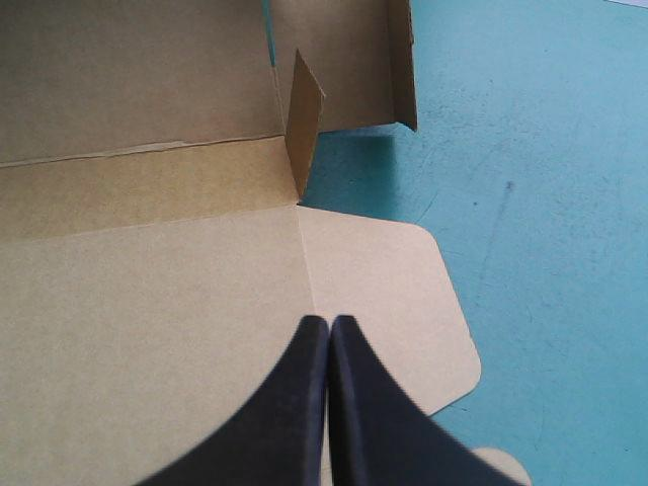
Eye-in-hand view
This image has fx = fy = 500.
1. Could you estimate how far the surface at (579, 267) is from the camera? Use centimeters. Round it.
~37 centimeters
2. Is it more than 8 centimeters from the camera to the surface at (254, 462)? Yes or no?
No
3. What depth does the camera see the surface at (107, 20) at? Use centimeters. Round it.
~37 centimeters
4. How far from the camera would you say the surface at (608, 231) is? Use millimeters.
~388 millimeters
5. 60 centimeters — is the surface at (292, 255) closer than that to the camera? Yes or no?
Yes
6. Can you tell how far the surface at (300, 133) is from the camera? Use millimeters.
~391 millimeters
